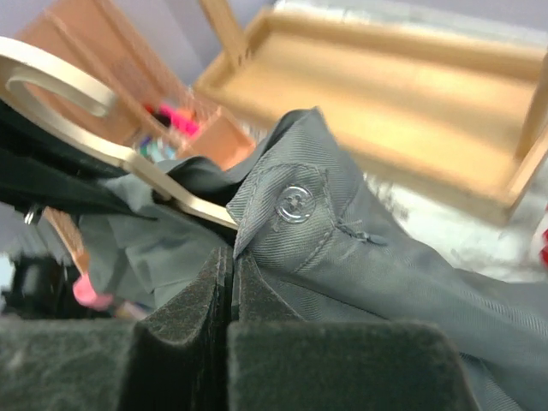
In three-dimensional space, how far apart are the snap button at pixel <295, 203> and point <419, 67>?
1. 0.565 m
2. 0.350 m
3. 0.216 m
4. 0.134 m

1

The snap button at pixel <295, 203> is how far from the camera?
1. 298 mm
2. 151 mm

2

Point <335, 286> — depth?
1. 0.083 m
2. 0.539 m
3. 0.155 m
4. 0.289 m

3

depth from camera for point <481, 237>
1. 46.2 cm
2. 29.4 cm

1

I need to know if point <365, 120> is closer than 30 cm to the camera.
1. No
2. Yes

1

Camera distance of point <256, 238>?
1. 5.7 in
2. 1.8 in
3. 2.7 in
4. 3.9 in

1

